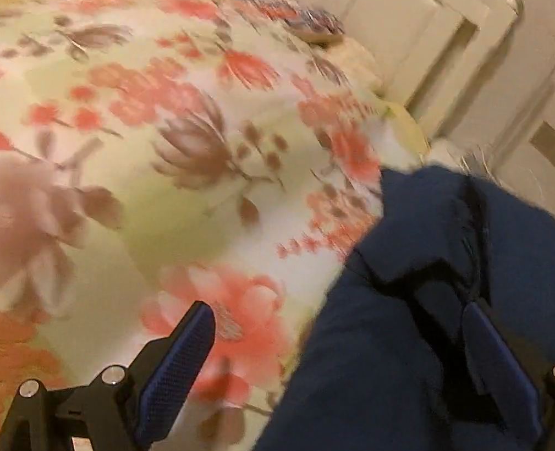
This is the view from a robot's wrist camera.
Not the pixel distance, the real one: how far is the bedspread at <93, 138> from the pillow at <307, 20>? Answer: The actual distance between the bedspread at <93, 138> and the pillow at <307, 20> is close to 72.9 cm.
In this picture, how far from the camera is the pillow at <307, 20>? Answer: The distance between the lens and the pillow at <307, 20> is 70.5 cm.
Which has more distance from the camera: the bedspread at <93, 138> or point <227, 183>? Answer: Between the bedspread at <93, 138> and point <227, 183>, the one that lies farther from the camera is point <227, 183>.
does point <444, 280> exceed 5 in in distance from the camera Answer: Yes.
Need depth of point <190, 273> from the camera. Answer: Seen from the camera, point <190, 273> lies at a depth of 16.5 cm.
